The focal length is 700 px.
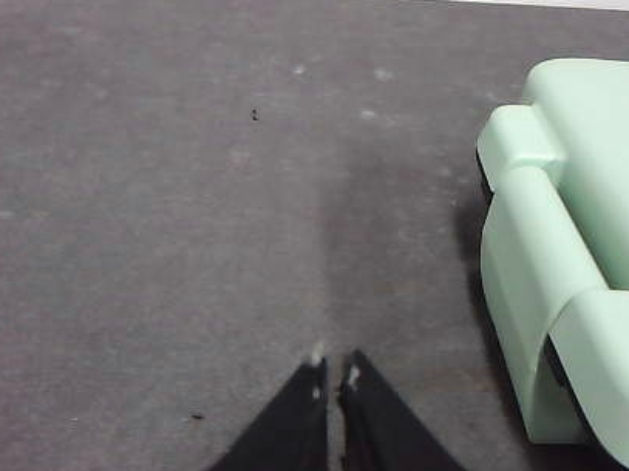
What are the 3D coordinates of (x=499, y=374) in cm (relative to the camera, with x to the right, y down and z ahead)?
(7.4, 5.5, 28.1)

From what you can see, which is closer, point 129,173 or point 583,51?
point 129,173

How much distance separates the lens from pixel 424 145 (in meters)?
0.43

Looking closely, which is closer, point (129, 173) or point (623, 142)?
point (623, 142)

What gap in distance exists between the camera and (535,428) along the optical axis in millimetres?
246

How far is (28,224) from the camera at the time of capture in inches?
13.45

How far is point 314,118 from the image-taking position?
17.96 inches

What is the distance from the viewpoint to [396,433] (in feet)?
0.30

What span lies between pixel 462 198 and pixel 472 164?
4.1cm

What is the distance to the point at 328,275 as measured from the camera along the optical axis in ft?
1.07

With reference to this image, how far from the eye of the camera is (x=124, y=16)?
0.59 m

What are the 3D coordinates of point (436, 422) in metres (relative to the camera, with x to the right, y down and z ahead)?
(0.045, 0.069, 0.260)

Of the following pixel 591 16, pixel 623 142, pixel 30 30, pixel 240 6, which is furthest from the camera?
pixel 591 16

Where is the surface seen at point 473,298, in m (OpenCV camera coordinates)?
(0.072, 0.029, 0.318)

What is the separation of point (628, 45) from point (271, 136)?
1.200 ft

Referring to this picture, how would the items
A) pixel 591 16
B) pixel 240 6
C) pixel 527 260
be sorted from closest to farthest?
1. pixel 527 260
2. pixel 240 6
3. pixel 591 16

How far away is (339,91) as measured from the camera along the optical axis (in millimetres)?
491

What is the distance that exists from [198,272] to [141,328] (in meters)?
0.04

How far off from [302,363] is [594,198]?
0.409ft

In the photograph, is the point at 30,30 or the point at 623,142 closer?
the point at 623,142

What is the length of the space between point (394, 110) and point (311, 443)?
0.40 metres

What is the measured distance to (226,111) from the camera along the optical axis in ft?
1.49
